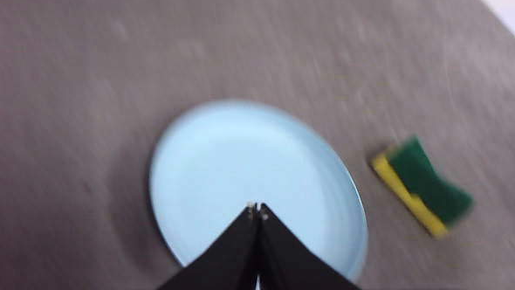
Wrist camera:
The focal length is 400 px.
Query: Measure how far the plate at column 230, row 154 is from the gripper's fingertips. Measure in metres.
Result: Around 0.247 meters.
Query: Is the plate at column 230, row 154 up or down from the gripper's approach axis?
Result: Down.
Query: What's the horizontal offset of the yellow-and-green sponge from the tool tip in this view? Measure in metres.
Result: 0.190 meters to the right.
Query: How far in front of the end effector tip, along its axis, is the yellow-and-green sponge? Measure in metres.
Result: Around 0.263 meters.
